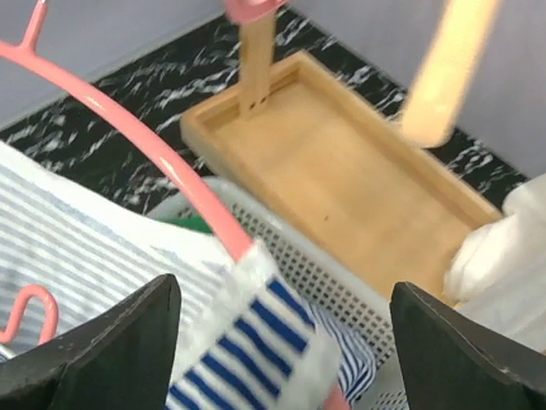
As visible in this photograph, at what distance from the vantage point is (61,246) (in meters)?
0.23

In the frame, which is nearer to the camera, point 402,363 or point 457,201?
point 402,363

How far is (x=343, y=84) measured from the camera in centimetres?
84.9

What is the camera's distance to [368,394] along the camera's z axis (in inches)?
21.93

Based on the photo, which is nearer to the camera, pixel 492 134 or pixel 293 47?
pixel 492 134

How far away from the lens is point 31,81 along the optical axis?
781 millimetres

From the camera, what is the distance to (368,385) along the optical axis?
523 millimetres

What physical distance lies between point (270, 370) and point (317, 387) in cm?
1.7

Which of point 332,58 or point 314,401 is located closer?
point 314,401

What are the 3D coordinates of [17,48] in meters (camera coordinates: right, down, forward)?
(-0.103, -0.063, 0.203)

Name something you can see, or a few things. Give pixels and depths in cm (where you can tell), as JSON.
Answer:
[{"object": "white basket", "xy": [340, 286], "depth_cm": 54.1}, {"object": "striped strap", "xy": [255, 381], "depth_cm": 16.4}, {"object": "pink hanger", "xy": [115, 110]}]

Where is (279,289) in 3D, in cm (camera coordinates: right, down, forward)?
(0.2, 2.7, 15.8)

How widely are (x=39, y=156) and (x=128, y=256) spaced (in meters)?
0.59

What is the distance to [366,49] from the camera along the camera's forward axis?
2.864 ft

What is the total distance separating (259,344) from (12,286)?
0.468 ft

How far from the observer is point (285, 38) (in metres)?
0.90

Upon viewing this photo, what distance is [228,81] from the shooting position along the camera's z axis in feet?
2.73

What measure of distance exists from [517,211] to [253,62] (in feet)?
1.29
